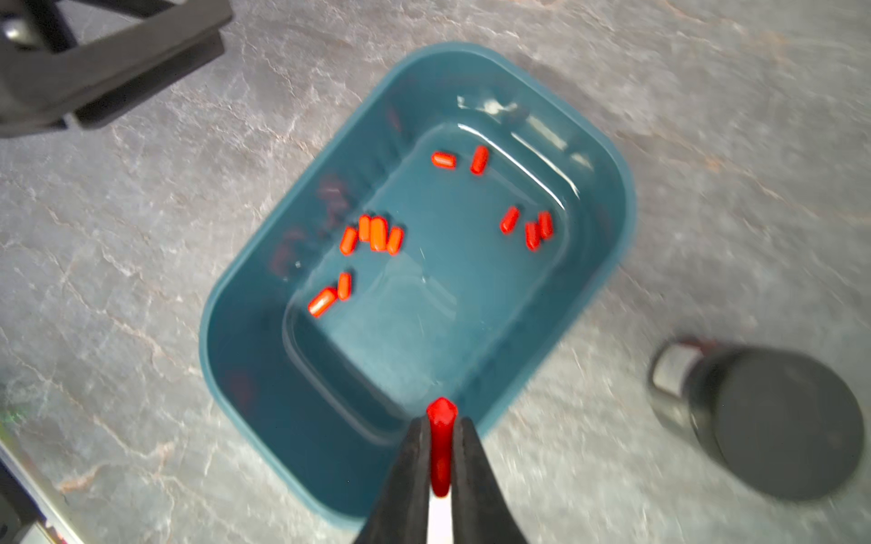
The dark teal rectangular plastic box is roughly 6.5 inches across.
The real-world length of the dark teal rectangular plastic box comes to approximately 9.4 inches.
